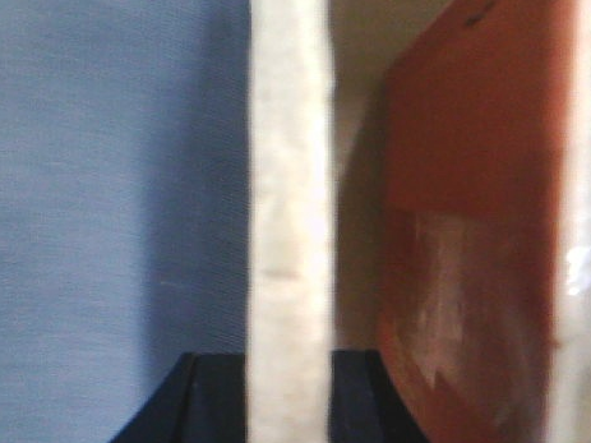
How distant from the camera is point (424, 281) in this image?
0.575ft

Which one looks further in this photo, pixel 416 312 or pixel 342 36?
pixel 342 36

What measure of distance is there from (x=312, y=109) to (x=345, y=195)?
168mm

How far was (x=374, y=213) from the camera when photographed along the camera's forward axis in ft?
0.787

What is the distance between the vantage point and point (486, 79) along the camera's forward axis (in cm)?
14.5

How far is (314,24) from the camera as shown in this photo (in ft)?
0.276

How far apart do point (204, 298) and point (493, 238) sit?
152 millimetres

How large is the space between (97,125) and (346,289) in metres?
0.114

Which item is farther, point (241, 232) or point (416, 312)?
point (241, 232)

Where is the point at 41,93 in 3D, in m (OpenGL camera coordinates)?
(-0.098, 0.049, -0.239)

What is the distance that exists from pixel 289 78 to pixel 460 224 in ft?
0.272

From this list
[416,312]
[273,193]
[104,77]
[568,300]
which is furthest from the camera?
[104,77]

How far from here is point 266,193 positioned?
8.5 cm

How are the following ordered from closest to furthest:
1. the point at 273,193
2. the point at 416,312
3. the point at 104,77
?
the point at 273,193 < the point at 416,312 < the point at 104,77

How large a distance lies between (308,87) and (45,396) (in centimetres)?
21.8

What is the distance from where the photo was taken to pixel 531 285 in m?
0.121

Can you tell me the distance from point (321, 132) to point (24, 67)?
0.200 meters

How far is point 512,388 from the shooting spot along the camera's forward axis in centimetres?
12.7

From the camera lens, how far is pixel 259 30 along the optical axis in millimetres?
87

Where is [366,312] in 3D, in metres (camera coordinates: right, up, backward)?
(0.027, -0.034, -0.237)

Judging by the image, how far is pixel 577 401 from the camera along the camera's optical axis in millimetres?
280

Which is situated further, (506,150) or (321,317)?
(506,150)

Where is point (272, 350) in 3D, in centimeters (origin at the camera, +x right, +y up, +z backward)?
(-0.3, -1.7, -8.4)
